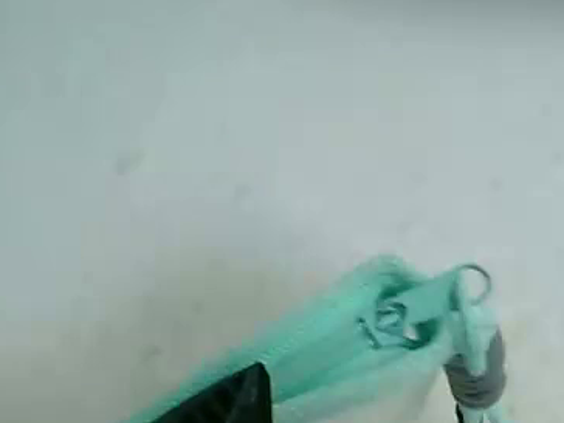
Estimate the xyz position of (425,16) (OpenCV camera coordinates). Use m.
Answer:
(0.099, -0.134, 0.490)

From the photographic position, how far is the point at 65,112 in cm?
53.9

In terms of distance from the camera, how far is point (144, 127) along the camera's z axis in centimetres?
50.9

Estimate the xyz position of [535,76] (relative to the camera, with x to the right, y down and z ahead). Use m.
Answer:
(0.158, -0.084, 0.437)

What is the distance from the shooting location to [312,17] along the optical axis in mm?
520

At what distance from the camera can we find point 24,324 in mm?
447

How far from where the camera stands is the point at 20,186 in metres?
0.51

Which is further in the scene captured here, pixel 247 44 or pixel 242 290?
pixel 247 44

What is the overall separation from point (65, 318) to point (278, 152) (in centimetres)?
17.1

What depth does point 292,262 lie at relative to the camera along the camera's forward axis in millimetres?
417

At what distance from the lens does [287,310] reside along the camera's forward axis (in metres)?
0.40

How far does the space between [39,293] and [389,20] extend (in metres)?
0.30

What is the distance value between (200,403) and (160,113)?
412 mm

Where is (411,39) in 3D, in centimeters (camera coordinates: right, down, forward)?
(8.8, -11.6, 48.2)

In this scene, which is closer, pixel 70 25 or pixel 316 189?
pixel 316 189

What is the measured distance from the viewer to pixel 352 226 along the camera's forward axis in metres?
0.42

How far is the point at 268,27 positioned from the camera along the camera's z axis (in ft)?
1.73

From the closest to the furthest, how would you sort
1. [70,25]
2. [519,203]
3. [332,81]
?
[519,203]
[332,81]
[70,25]

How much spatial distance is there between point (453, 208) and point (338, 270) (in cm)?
7.6

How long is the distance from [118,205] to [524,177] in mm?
262

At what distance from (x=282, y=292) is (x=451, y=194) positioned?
4.54 inches

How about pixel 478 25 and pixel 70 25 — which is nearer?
pixel 478 25

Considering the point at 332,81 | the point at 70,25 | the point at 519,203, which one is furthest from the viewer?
the point at 70,25
